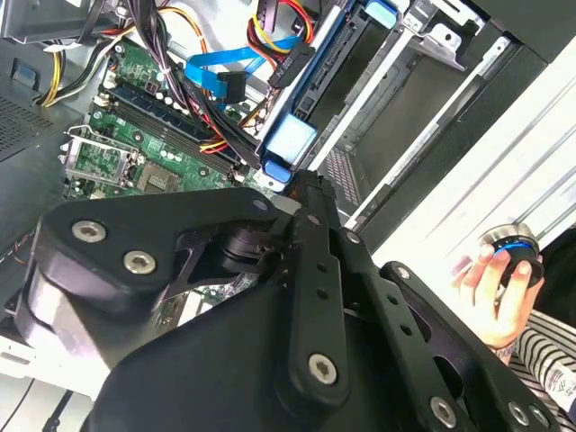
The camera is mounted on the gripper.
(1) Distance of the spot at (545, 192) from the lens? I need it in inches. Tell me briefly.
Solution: Along the camera's viewing axis, the spot at (545, 192) is 15.9 inches out.
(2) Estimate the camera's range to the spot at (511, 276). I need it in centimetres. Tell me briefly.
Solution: Measured from the camera, the spot at (511, 276) is 39.9 centimetres away.
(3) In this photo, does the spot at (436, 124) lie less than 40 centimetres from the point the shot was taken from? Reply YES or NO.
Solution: YES
